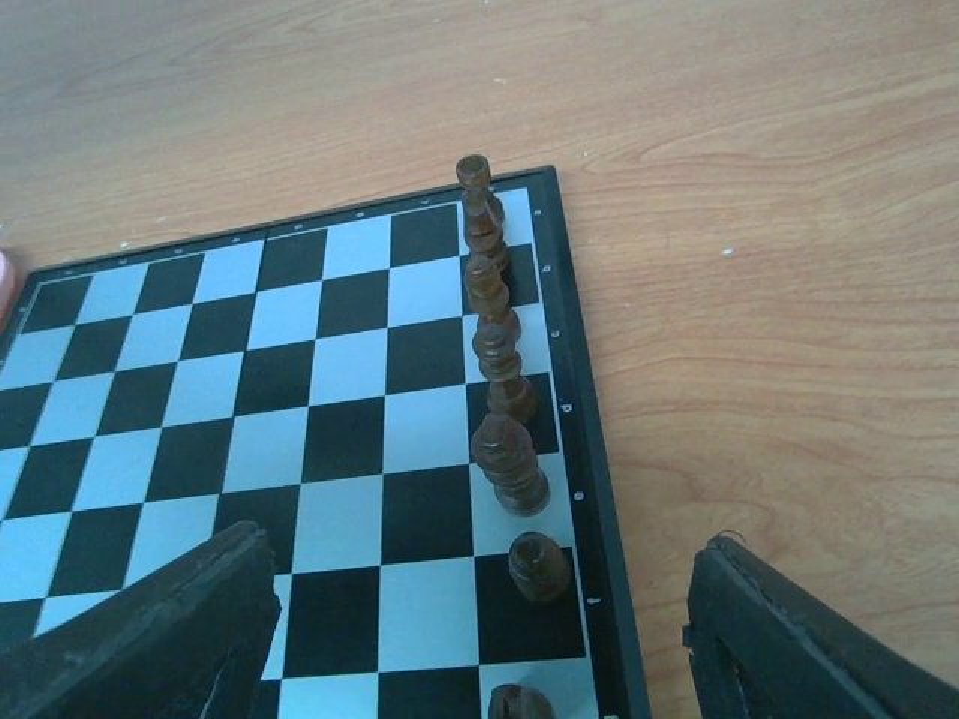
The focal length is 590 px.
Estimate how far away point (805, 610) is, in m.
0.066
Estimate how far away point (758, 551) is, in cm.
18.8
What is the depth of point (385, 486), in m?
0.207
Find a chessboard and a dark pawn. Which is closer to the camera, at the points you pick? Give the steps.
Chessboard: at (277, 375), depth: about 24.1 cm
Dark pawn: at (541, 572), depth: about 15.8 cm
Comparison: 15.8 < 24.1
Answer: dark pawn
